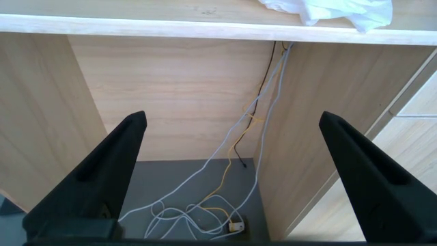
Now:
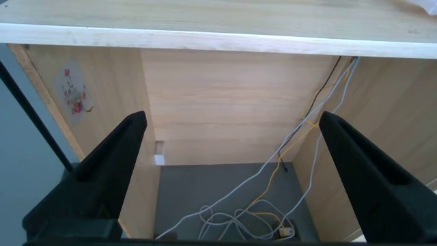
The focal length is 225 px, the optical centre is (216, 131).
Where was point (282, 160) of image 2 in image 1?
[239, 156]
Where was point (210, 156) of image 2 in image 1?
[168, 152]
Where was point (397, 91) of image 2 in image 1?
[314, 82]
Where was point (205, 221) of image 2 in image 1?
[155, 215]
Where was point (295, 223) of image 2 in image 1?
[247, 218]
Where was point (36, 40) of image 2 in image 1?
out of view
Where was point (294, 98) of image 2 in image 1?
[238, 93]
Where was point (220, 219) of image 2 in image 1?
[170, 214]
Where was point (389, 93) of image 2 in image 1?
[310, 84]
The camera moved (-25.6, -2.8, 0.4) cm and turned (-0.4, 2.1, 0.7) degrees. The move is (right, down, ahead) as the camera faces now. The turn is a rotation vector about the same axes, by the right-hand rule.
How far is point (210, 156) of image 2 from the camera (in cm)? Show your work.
Same point in image 1: (168, 152)
Lens distortion: small
Corrected for the turn = (168, 152) rotated by (0.4, -2.1, -0.7) degrees = (160, 151)
Parallax in x = 160 − 210 = -50 px
Pixels from centre = 160 − 216 = -56 px
Depth = (focal length × move right − pixels from centre × move ahead) / parallax = (225 × (-25.6) − (-56) × 0.4) / (-50) = (-5760 − (-22.4)) / (-50) = -5737.6 / (-50) = 114.8 cm
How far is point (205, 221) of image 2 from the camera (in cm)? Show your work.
Same point in image 1: (155, 215)
Lens distortion: small
Corrected for the turn = (155, 215) rotated by (0.4, -2.1, -0.7) degrees = (147, 215)
Parallax in x = 147 − 205 = -58 px
Pixels from centre = 147 − 216 = -69 px
Depth = (focal length × move right − pixels from centre × move ahead) / parallax = (225 × (-25.6) − (-69) × 0.4) / (-58) = (-5760 − (-27.6)) / (-58) = -5732.4 / (-58) = 98.8 cm
